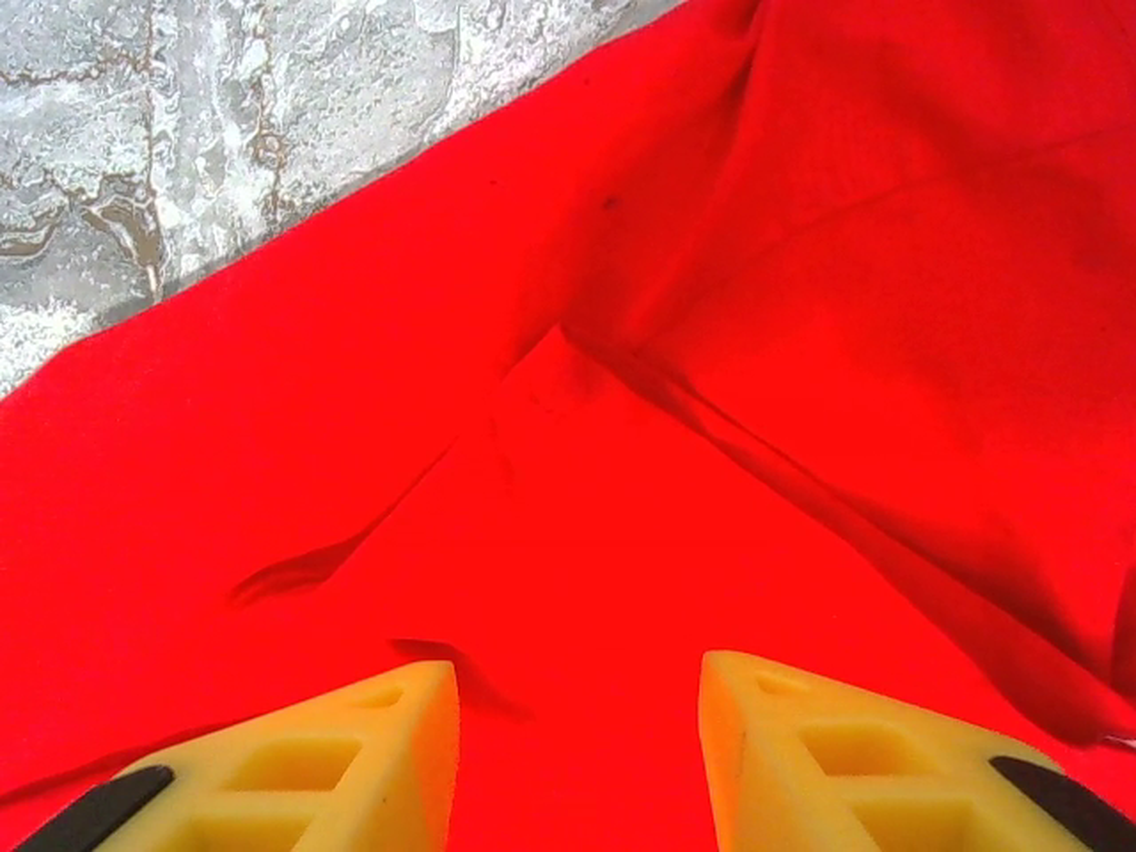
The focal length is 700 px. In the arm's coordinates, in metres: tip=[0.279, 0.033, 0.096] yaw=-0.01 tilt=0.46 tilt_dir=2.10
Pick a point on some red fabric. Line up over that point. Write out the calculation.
Red fabric: pixel (735, 347)
Spot straight below the gripper: (651, 560)
Error right in the picture ≈ 0.019 m
Error up in the picture ≈ 0.050 m
Picture right, in the arm's axes = (cos(yaw), sin(yaw)) = (cos(-0.01), sin(-0.01)) = (1.000, -0.010)
Picture up, in the arm's axes = (-sin(yaw), cos(yaw)) = (0.010, 1.000)
Move = error right × picture right + error up × picture up = 0.019 × (1.000, -0.010) + 0.050 × (0.010, 1.000) = (0.019, 0.050) m
Goal = tip + move = (0.279, 0.033) + (0.019, 0.050) = (0.298, 0.083) m
Length of the move = √(0.019² + 0.050²) = 0.053 m
Lined up to begin with (within 0.02 m)? 0.053 ≥ 0.02, so no
